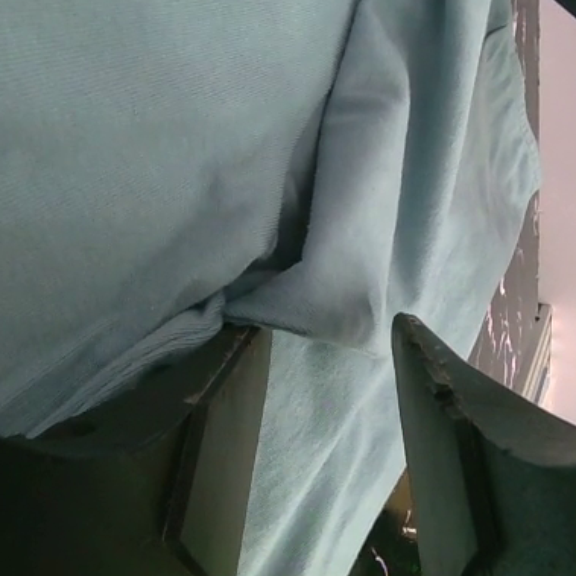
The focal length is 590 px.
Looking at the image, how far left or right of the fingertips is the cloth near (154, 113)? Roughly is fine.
Roughly 3 cm left.
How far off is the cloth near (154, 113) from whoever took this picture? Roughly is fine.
Around 12 cm.
